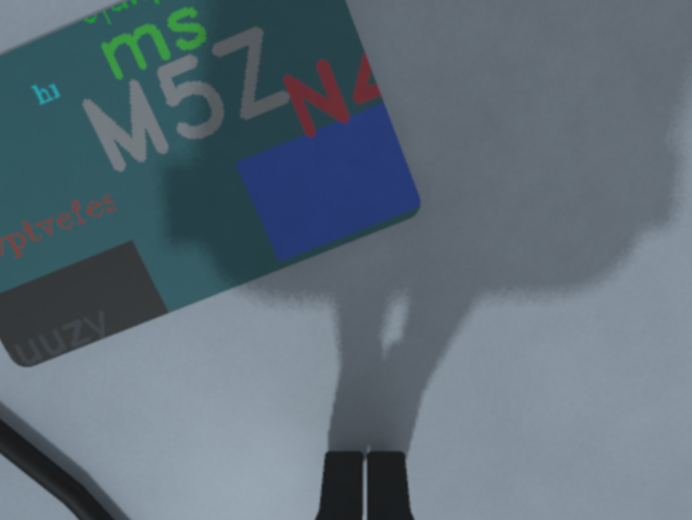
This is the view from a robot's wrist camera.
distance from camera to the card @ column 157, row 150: 5.5 inches.
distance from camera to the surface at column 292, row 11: 5.2 inches.
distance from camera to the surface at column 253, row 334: 5.9 inches.
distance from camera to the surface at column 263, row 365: 6.0 inches.
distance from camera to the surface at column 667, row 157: 5.5 inches.
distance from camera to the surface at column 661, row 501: 6.3 inches.
